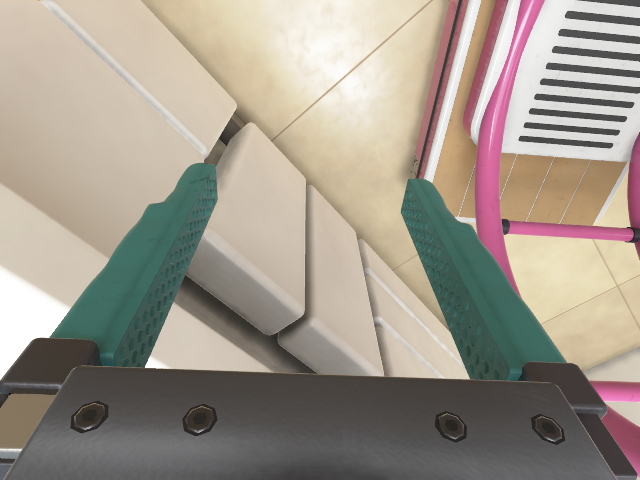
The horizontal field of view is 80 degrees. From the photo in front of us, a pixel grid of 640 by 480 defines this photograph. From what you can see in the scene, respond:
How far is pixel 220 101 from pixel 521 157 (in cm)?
70.4

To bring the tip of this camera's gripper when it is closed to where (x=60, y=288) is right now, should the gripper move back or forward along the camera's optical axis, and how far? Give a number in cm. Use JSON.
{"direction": "forward", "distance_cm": 5.8}

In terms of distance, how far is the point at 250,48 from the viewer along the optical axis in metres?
0.936

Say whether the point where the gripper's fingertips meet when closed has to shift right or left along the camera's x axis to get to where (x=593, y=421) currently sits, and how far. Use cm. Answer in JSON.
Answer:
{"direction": "right", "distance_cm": 5.5}

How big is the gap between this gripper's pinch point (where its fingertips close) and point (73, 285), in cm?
16.7

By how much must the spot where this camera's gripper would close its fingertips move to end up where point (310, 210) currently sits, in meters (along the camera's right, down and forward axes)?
(-0.019, -0.048, 0.743)

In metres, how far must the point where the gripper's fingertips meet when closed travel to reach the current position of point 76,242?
0.179

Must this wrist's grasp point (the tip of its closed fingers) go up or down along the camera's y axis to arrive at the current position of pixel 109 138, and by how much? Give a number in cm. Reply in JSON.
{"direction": "up", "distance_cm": 9.8}

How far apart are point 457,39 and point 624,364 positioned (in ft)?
5.059

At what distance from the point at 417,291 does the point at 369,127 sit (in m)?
0.630

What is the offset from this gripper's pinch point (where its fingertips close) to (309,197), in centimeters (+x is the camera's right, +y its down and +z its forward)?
(-2.3, -8.5, 80.0)

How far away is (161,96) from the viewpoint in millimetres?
624

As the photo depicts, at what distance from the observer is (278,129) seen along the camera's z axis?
1.046m

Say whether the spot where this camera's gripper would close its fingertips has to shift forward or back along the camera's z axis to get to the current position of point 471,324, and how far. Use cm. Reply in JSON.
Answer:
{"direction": "back", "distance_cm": 6.7}

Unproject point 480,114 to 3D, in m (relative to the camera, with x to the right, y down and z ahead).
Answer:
(0.323, -0.252, 0.771)

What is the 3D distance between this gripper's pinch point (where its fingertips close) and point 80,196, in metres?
0.305

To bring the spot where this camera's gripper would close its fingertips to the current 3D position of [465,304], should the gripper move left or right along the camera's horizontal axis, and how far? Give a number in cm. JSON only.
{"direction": "right", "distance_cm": 4.2}

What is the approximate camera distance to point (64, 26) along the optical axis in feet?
1.691

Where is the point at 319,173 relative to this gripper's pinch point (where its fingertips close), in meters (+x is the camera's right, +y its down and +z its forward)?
(0.002, -0.172, 0.953)

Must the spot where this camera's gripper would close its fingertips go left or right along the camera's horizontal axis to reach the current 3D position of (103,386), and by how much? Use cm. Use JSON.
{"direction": "left", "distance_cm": 2.9}
